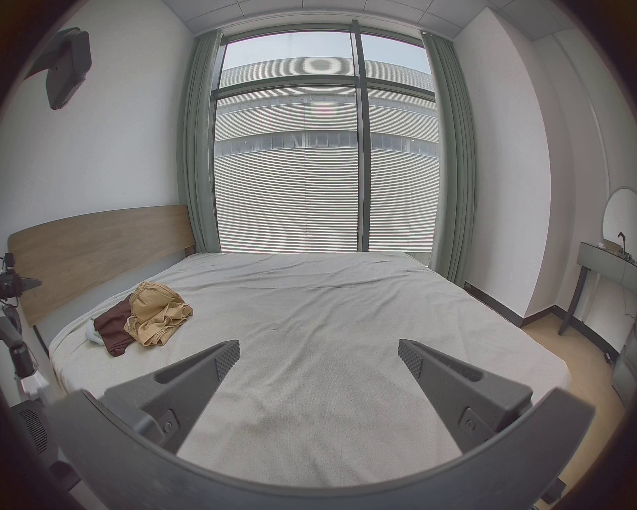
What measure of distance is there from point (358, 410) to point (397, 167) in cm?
166.3

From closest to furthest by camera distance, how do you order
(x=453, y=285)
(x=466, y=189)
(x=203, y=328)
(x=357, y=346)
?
(x=357, y=346) → (x=203, y=328) → (x=453, y=285) → (x=466, y=189)

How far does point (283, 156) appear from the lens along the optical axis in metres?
1.41

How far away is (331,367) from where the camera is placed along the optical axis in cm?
38.8

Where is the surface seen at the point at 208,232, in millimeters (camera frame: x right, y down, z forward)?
(-1023, -217, 1425)

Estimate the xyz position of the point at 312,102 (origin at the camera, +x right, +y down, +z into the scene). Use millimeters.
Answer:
(-59, -1432, 1285)

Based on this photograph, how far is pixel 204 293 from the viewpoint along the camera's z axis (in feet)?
2.46

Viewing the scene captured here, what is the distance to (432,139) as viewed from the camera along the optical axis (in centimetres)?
125.8

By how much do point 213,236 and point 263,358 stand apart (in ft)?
4.61

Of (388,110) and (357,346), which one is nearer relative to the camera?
(357,346)

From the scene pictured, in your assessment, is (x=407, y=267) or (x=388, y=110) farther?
(x=388, y=110)

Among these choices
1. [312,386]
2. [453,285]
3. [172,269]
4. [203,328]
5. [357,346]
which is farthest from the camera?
[172,269]

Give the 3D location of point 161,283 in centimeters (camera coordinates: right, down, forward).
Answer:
(-95.1, 16.8, 80.6)

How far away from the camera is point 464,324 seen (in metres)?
0.47

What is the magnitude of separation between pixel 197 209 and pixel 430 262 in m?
2.24

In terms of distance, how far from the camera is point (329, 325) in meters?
0.56

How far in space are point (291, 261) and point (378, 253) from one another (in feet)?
2.41

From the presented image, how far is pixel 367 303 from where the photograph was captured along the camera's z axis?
0.68 meters

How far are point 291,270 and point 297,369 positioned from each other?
2.365 feet

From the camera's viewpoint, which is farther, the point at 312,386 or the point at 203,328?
the point at 203,328

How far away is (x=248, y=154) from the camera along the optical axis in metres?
1.39

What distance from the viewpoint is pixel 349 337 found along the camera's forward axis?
493 mm

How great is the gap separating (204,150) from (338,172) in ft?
4.05
